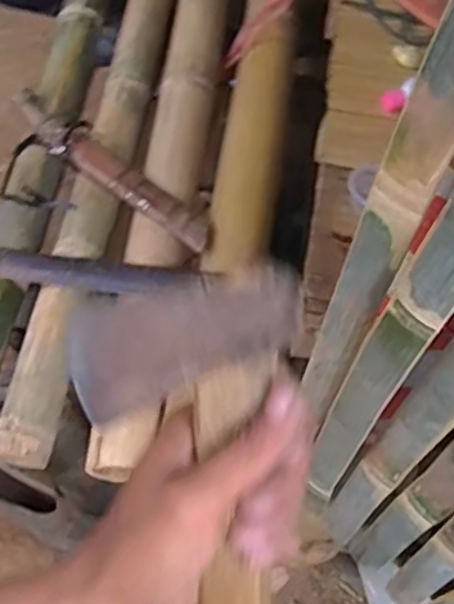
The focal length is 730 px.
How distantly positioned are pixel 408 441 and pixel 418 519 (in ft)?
0.384

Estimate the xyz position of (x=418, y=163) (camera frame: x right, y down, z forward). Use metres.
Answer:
(0.086, -0.062, 0.325)

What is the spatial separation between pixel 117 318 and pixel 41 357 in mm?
701

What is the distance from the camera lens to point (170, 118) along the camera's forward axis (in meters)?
1.113

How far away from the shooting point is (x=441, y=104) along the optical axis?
0.974ft

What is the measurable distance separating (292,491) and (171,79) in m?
0.957

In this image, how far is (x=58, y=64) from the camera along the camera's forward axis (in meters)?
1.169

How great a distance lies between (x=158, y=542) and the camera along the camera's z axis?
0.272 m

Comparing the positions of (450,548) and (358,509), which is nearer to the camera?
(450,548)

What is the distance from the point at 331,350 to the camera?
503mm

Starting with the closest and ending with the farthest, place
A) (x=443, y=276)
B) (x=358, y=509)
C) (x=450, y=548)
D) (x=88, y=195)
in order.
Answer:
(x=443, y=276), (x=450, y=548), (x=358, y=509), (x=88, y=195)

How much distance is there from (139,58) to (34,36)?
814 millimetres

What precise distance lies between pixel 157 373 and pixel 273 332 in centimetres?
4.8

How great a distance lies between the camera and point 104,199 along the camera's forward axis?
3.391 feet

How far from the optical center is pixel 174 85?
1145mm

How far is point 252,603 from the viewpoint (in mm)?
334

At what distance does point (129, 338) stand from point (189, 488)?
0.213 feet

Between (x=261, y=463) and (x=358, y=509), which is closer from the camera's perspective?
(x=261, y=463)

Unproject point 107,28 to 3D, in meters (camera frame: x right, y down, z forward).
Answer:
(-0.208, -0.481, 1.311)

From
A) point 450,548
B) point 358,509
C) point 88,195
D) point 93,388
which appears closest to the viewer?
point 93,388

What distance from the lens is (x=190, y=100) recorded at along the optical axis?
1160 mm

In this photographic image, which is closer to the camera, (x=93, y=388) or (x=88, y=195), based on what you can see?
(x=93, y=388)

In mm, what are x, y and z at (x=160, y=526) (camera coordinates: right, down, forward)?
(-24, 83, 272)
